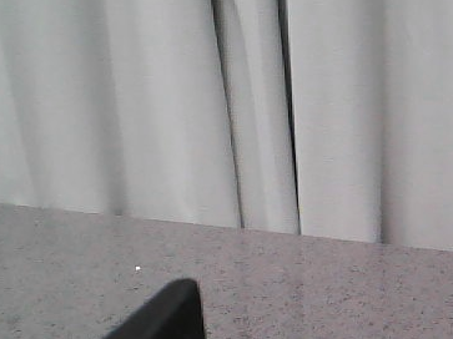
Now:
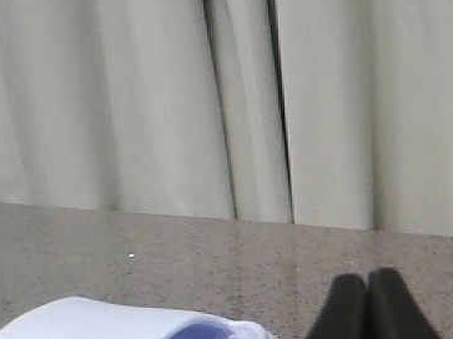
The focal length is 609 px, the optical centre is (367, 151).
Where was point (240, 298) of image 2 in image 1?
[246, 320]
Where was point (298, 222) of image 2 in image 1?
[305, 233]
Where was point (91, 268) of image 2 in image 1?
[97, 282]
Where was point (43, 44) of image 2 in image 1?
[47, 47]
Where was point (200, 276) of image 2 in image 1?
[206, 293]
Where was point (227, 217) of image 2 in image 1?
[234, 225]
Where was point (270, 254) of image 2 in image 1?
[276, 269]
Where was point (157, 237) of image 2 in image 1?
[163, 247]
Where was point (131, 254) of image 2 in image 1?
[137, 267]
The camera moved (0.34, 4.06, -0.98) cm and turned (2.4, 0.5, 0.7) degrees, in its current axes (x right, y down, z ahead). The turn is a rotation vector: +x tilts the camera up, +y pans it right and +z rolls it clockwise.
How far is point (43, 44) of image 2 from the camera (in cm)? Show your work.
Same point in image 1: (47, 47)
Lens distortion: small
With the camera's turn undone = (47, 47) rotated by (-2.4, -0.5, -0.7) degrees = (41, 77)
Parallax in y = 77 - 44 = 33 px
Pixels from centre = 77 - 151 = -74 px
Depth = (focal length * move down - pixels from centre * move ahead) / parallax = (609 * 4.06 - (-74) * (-0.98)) / 33 = (2472.54 - 72.52) / 33 = 2400.02 / 33 = 72.7 cm
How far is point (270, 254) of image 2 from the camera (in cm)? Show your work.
Same point in image 1: (276, 269)
Lens distortion: small
With the camera's turn undone = (276, 269) rotated by (-2.4, -0.5, -0.7) degrees = (271, 297)
Parallax in y = 297 - 254 = 43 px
Pixels from centre = 297 - 151 = 146 px
Depth = (focal length * move down - pixels from centre * move ahead) / parallax = (609 * 4.06 - 146 * (-0.98)) / 43 = (2472.54 - (-143.08)) / 43 = 2615.62 / 43 = 60.8 cm
